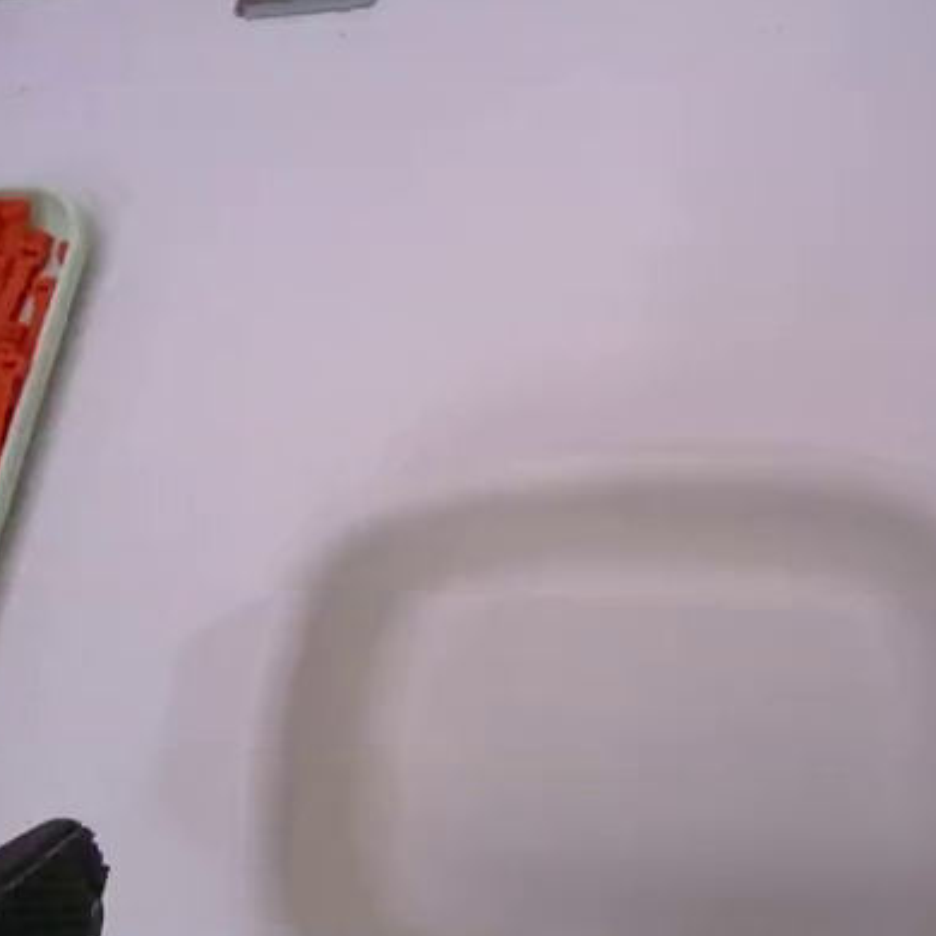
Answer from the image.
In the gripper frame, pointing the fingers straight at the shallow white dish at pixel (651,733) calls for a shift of 28 millimeters to the right and 91 millimeters down.
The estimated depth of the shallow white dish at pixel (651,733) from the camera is 258 millimeters.
